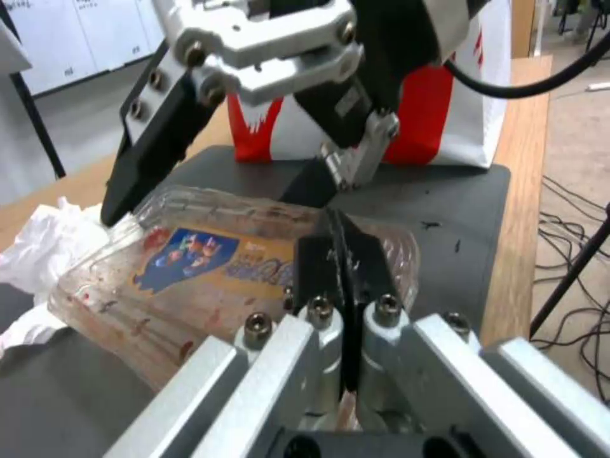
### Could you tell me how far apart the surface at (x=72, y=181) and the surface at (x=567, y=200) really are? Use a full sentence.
The surface at (x=567, y=200) lies at a distance from the surface at (x=72, y=181) of about 1.94 meters.

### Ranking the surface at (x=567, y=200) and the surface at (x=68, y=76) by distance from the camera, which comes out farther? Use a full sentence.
Of the surface at (x=567, y=200) and the surface at (x=68, y=76), the one sitting further away is the surface at (x=68, y=76).

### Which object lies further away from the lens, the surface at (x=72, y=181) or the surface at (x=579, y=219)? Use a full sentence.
In terms of distance to the camera, between the surface at (x=72, y=181) and the surface at (x=579, y=219) the larger belongs to the surface at (x=579, y=219).

